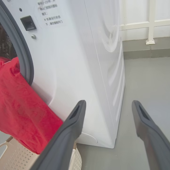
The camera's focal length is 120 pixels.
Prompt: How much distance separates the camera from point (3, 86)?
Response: around 31.9 cm

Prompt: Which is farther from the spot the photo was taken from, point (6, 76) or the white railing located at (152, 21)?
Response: the white railing located at (152, 21)

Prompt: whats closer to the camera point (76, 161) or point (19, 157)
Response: point (76, 161)

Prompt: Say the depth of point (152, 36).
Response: around 78.1 cm

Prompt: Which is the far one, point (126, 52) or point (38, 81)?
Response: point (126, 52)

